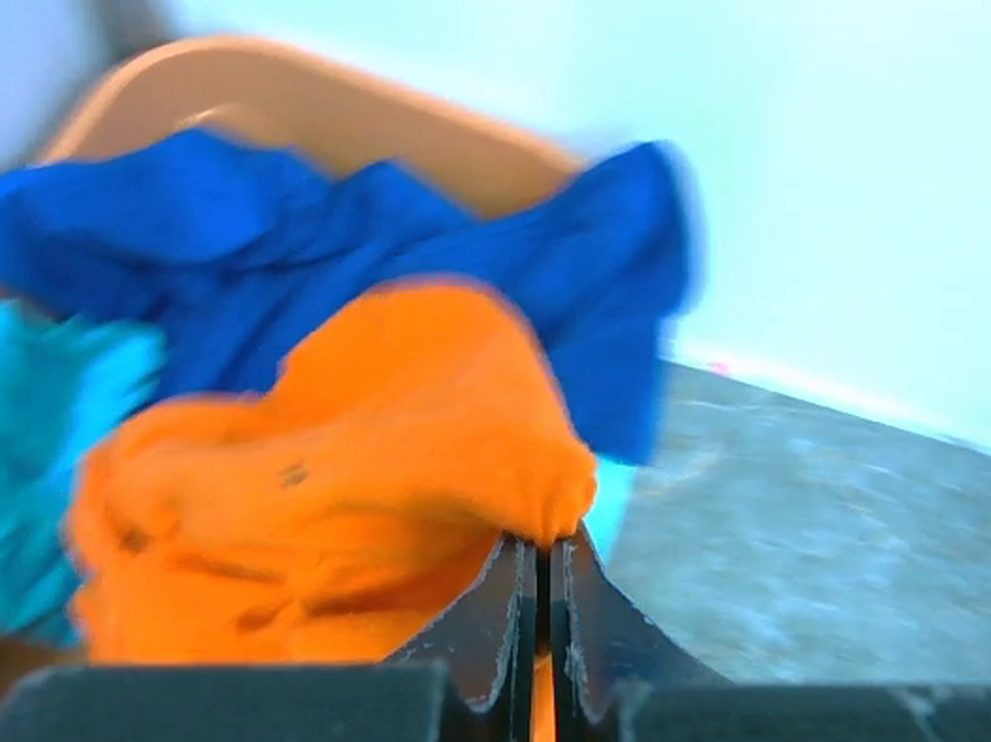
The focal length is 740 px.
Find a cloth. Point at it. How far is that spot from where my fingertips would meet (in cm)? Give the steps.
Where the fingertips would meet: pixel (546, 532), depth ≈ 14.9 cm
Cloth: pixel (36, 390), depth ≈ 35.9 cm
Ahead = object depth - fingertip depth = 35.9 - 14.9 = 21.0 cm
Right of the fingertips ≈ -25.3 cm
Down from the fingertips ≈ -4.3 cm
Straight-line distance = √(ahead² + right² + down²) = √(21.0² + (-25.3)² + (-4.3)²) = 33.2 cm
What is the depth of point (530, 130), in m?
0.41
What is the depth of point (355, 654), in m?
0.14
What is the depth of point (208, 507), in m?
0.15
